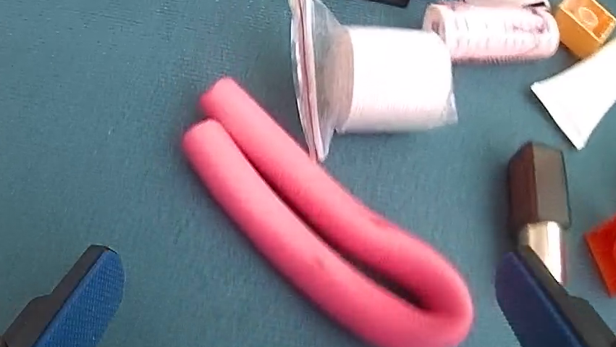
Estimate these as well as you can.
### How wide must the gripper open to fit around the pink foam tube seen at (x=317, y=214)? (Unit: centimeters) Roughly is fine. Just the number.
3

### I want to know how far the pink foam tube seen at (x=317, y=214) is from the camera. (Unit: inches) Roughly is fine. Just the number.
5

